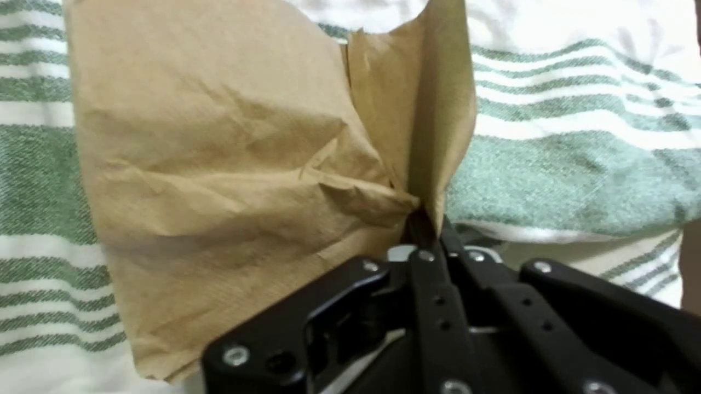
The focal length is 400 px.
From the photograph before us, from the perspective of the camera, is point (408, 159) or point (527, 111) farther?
point (527, 111)

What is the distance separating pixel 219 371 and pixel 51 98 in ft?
0.63

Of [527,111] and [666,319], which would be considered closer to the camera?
[666,319]

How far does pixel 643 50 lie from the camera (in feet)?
0.81

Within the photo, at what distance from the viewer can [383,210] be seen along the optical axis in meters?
0.16

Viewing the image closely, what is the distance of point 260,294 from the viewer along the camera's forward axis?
16.2 cm

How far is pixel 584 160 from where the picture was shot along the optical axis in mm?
226

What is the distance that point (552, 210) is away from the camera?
0.707 feet

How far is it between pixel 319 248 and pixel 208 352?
0.262ft

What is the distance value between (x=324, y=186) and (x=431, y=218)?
4.3cm

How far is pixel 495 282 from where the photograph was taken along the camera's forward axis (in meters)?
0.11

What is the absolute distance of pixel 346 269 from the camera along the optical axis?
11.8 cm

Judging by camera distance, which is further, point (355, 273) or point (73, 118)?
point (73, 118)

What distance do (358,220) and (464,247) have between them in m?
0.05

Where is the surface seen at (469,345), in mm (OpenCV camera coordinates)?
(24, 30, 81)

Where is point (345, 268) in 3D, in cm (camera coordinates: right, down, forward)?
(-0.2, 2.1, 11.9)

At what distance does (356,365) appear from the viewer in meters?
0.12
